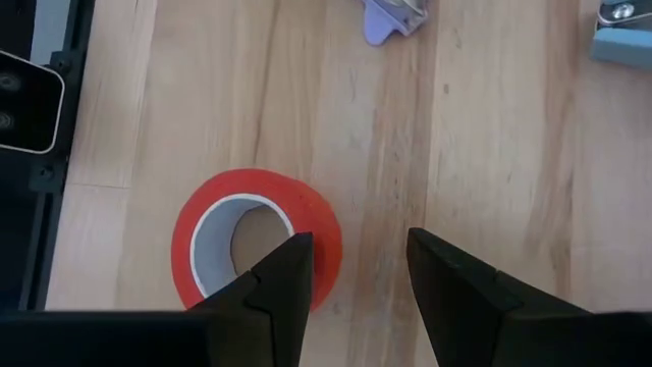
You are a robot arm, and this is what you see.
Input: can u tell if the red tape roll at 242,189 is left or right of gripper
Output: left
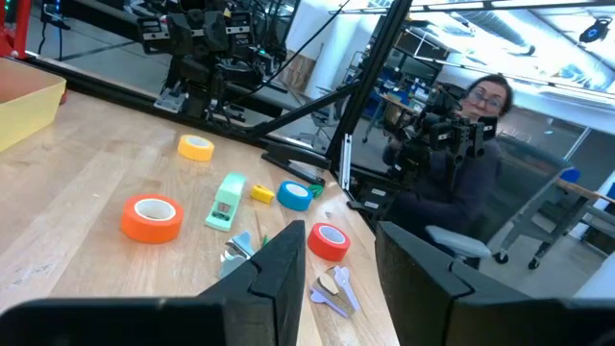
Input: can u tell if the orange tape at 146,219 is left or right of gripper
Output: left
